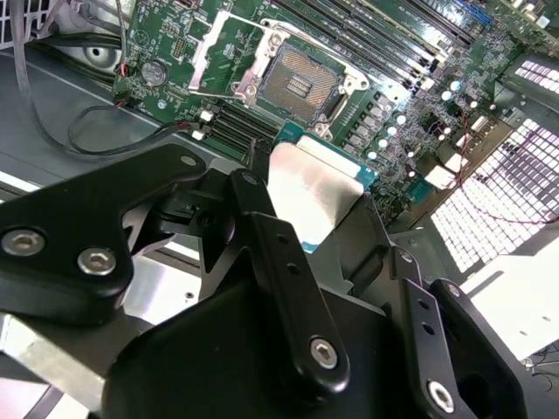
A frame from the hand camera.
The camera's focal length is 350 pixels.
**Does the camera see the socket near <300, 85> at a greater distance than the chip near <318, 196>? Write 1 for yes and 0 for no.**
1

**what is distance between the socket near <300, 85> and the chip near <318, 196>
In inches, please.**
About 6.9 in apart.

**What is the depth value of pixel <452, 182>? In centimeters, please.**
Estimated at 31.3 cm.

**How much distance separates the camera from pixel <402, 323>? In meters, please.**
Roughly 0.085 m.

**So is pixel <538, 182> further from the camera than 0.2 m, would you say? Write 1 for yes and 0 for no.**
1

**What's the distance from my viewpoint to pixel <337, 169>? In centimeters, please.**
Approximately 15.1 cm.

